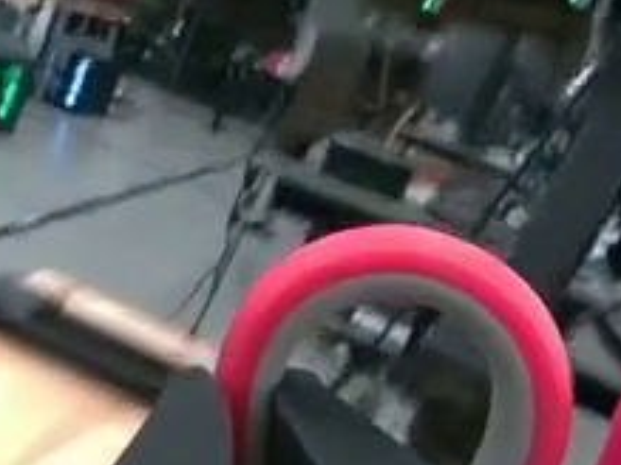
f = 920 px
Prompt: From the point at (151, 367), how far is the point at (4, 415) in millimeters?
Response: About 161 mm.

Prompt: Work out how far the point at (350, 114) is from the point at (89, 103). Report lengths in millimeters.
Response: About 5873 mm.

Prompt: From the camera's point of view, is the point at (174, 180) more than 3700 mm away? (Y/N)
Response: Y.

